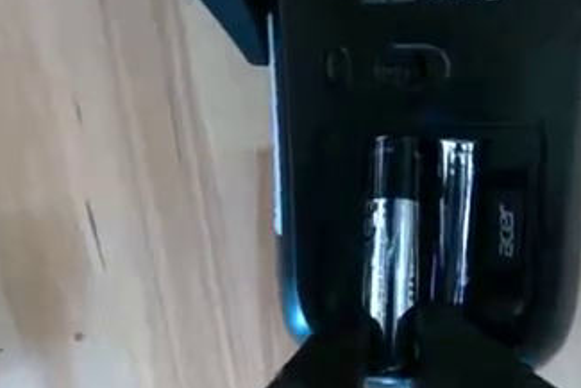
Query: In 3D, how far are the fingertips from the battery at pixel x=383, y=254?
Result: around 0.019 m
